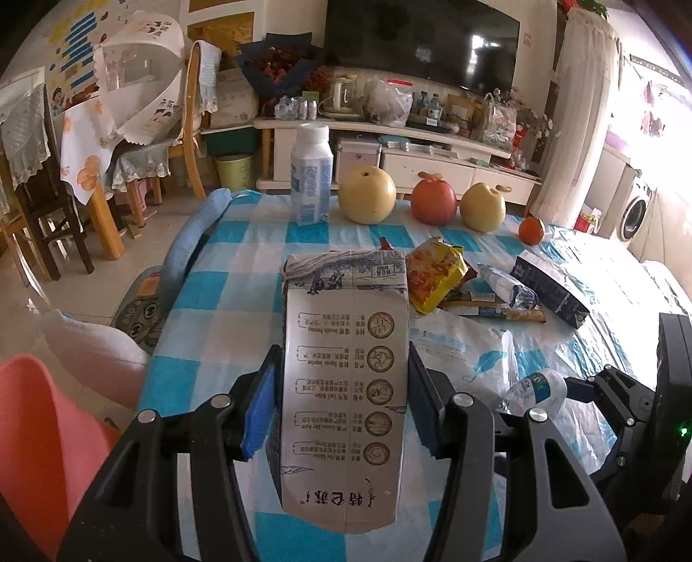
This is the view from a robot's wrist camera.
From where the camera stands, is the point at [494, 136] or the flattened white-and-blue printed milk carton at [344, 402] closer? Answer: flattened white-and-blue printed milk carton at [344, 402]
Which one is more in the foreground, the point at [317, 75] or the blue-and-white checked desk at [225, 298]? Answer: blue-and-white checked desk at [225, 298]
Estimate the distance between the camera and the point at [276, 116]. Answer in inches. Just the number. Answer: 41.0
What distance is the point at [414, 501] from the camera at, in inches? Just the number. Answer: 4.9
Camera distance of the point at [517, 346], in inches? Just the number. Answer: 8.9
